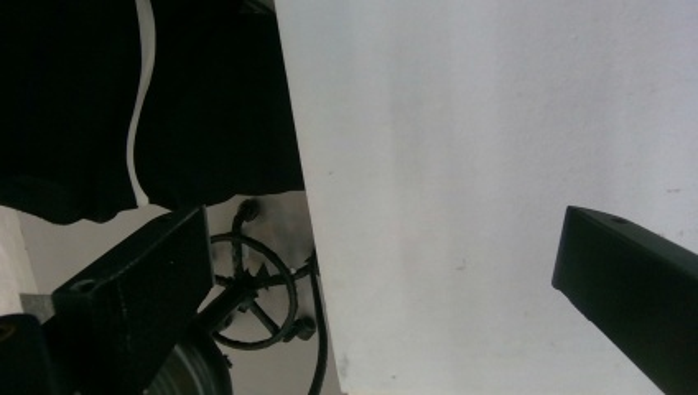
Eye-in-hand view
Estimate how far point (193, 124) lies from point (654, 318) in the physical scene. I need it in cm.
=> 39 cm
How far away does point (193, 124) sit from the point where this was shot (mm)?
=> 372 mm
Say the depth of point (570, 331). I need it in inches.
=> 9 in
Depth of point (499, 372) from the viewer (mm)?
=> 250 mm
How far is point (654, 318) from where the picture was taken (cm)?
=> 7 cm
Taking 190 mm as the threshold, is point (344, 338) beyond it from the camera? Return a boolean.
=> true
